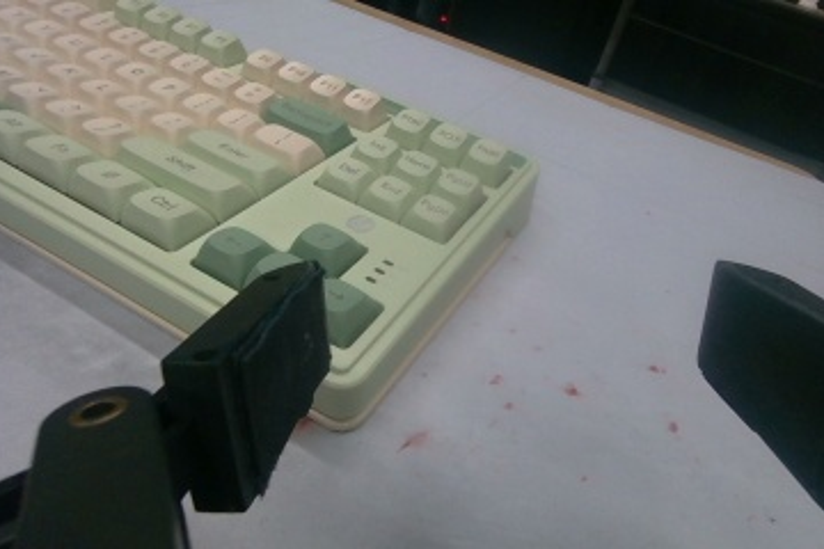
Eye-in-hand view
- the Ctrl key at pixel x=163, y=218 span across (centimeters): 2.3
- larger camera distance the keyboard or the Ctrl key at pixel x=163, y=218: keyboard
